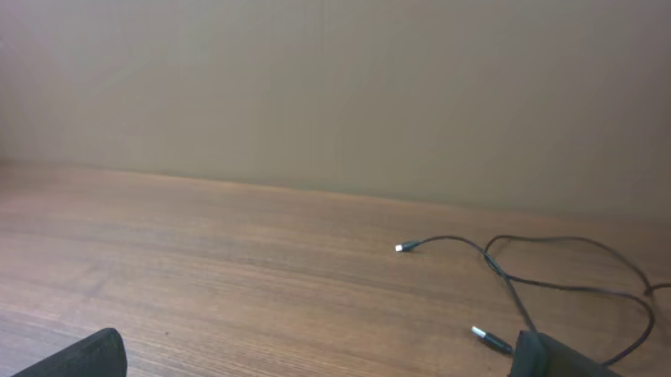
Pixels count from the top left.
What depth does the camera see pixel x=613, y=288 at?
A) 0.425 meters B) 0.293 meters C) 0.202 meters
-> A
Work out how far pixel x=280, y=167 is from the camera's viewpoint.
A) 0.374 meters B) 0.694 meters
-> B
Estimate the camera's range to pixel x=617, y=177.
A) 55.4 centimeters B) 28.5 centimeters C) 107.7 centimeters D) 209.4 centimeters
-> A
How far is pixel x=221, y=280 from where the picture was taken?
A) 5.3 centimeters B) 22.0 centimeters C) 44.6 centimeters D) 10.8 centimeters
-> C
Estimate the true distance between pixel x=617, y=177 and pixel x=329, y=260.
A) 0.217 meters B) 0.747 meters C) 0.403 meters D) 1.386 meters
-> C
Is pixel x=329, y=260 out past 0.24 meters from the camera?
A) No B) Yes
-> B
